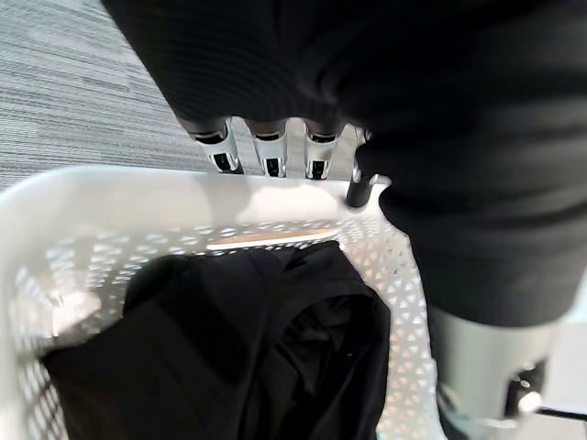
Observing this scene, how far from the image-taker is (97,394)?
0.12 meters

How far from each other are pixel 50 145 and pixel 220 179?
609mm

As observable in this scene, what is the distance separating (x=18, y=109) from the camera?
495 millimetres

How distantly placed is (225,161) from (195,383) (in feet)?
0.34

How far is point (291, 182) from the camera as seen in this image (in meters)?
0.14

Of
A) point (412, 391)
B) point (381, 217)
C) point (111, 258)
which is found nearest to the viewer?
point (111, 258)

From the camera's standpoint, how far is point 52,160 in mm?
514

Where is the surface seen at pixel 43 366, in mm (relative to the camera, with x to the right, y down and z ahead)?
(-100, 50, 112)

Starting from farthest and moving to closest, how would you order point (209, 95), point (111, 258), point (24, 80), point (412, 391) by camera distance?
1. point (24, 80)
2. point (412, 391)
3. point (111, 258)
4. point (209, 95)

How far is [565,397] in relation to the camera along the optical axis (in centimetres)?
26.7

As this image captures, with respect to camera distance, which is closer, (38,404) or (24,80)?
(38,404)

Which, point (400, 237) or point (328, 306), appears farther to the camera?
point (400, 237)

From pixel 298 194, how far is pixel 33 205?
0.10 metres

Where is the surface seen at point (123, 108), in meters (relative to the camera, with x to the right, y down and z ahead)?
(-0.371, -0.273, 0.607)

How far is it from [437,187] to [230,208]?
0.255ft

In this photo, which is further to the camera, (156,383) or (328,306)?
(328,306)

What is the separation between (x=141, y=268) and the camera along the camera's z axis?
0.14 metres

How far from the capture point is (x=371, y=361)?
0.765ft

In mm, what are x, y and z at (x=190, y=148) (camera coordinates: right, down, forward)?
(-260, -212, 686)

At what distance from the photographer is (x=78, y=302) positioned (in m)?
0.14

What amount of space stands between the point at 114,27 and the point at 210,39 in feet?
2.64

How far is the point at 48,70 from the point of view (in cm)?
53.3

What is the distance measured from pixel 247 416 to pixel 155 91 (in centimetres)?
73.3
